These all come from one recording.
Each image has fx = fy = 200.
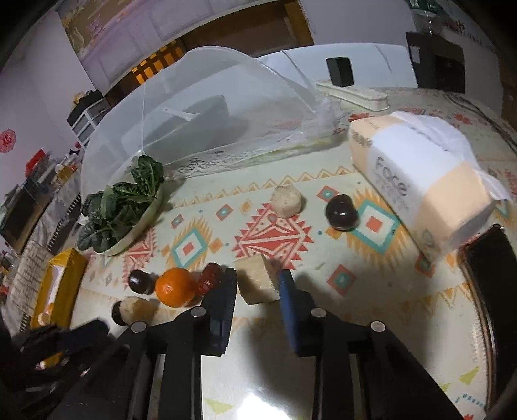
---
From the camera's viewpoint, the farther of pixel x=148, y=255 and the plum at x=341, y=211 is pixel x=148, y=255.
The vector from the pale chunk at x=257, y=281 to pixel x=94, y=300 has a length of 0.271 m.
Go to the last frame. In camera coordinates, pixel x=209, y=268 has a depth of 0.156 m.
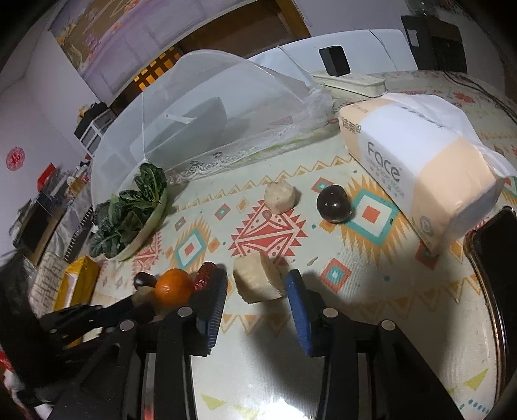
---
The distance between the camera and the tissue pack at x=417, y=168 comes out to 0.080 m.
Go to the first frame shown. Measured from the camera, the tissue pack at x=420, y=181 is 0.092 m away.
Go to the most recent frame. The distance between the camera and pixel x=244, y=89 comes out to 0.221 m.
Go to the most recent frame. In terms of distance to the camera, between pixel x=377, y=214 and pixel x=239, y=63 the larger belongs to pixel x=239, y=63.
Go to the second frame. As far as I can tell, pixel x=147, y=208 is 0.259 m from the camera.
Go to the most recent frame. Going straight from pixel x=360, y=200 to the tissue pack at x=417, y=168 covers 0.070 m.
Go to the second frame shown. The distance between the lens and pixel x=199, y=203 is 0.261 m.
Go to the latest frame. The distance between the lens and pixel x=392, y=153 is 0.098 m.
